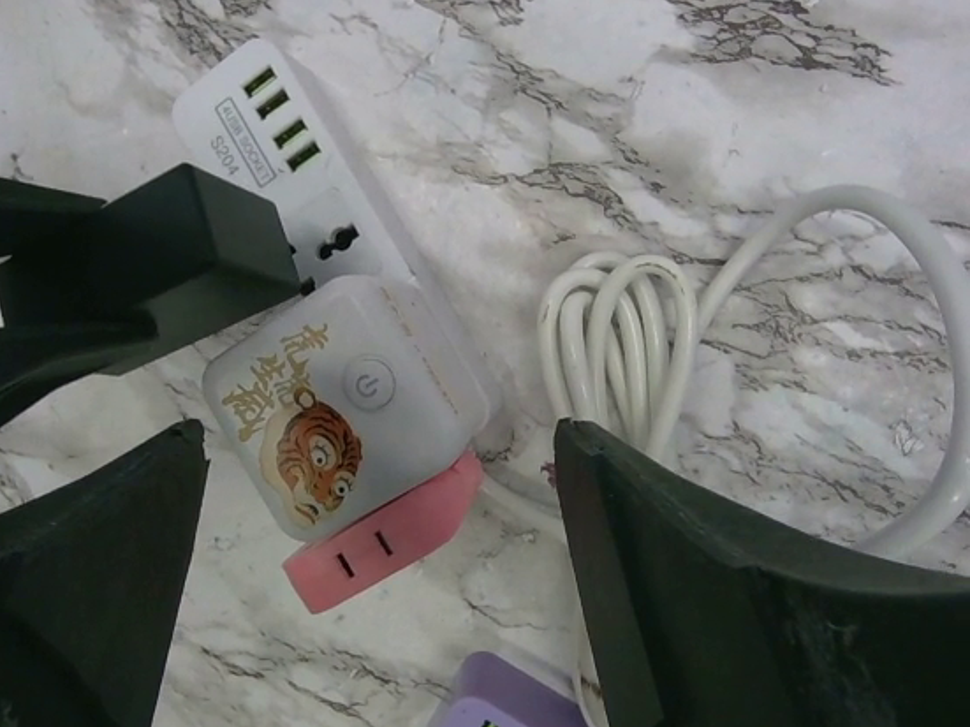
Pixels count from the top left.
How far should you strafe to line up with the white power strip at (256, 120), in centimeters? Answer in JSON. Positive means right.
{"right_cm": -4.8}
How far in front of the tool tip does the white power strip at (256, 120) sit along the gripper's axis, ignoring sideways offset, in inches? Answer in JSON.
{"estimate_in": 5.4}
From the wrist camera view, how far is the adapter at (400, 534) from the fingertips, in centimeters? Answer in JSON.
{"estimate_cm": 4.4}
